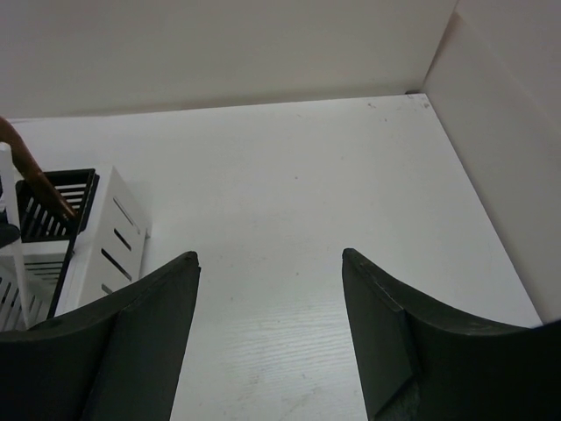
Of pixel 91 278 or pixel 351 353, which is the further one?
pixel 351 353

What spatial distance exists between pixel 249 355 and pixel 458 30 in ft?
1.84

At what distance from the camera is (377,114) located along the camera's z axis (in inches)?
23.73

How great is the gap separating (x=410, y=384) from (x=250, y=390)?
34.3 cm

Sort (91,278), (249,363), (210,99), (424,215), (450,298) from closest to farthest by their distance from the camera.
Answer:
1. (91,278)
2. (249,363)
3. (450,298)
4. (424,215)
5. (210,99)

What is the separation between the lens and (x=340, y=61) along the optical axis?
0.58 meters

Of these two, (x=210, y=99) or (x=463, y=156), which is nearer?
(x=463, y=156)

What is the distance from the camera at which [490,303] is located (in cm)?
42.4

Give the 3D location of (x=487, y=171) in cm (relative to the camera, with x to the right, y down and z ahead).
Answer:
(29.7, -6.0, 49.6)

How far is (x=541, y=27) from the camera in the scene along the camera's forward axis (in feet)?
1.27

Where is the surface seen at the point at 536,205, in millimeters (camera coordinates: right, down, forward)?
(309, -9, 415)

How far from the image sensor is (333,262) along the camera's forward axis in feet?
1.48

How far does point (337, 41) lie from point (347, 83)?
0.09 metres

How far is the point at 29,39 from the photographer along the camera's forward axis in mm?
478

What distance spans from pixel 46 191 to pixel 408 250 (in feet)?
1.42

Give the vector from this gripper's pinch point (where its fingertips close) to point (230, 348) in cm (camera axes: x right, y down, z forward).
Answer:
(-5.3, 13.5, 24.3)

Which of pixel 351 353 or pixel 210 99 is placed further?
pixel 210 99

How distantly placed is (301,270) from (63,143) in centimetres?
43.7

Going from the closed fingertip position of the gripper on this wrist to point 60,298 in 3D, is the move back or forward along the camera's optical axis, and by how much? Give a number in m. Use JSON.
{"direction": "forward", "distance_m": 0.136}

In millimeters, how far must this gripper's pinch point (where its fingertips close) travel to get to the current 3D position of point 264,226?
331

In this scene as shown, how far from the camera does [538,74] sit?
0.40 metres

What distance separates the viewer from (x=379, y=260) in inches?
17.88

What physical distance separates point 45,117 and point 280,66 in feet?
1.35

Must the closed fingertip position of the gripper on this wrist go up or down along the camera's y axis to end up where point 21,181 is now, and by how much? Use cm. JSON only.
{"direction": "up", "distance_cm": 5.2}

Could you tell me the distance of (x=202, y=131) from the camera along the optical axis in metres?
0.57

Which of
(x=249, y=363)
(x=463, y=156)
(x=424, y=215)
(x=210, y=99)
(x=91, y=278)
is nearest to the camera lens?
(x=91, y=278)

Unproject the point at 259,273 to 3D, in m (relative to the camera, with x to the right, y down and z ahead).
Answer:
(-0.028, 0.077, 0.442)
